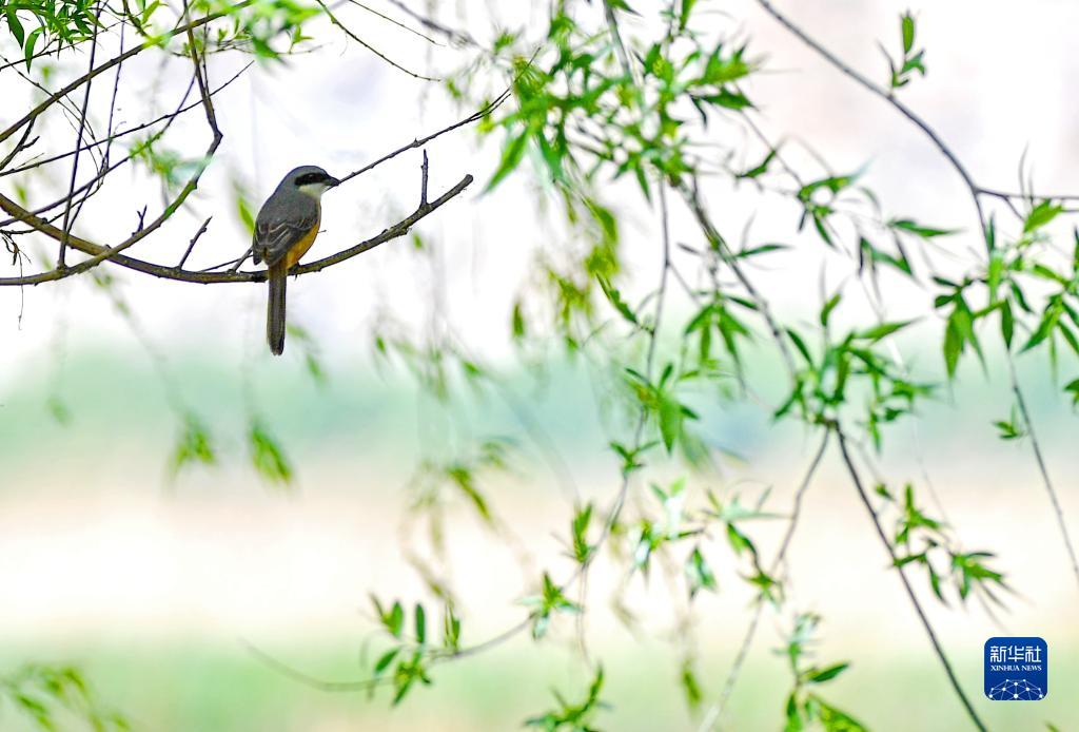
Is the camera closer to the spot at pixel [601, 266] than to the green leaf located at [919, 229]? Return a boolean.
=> false
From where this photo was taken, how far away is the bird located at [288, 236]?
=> 1.98 meters
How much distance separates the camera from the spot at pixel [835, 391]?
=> 1.59 meters
